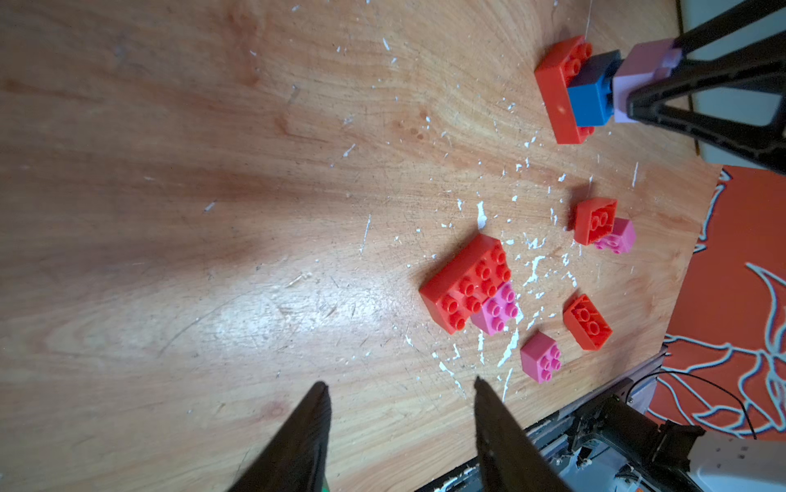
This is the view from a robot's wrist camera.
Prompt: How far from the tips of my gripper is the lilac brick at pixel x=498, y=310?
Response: About 128 mm.

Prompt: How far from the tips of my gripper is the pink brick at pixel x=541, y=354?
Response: About 226 mm.

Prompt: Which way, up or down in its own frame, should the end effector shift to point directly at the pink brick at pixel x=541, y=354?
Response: Down.

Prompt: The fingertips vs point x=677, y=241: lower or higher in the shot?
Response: Lower.

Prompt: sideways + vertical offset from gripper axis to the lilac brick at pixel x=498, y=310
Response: 73 mm right; 46 mm down.

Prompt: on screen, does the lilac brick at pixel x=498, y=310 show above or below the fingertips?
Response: Above.

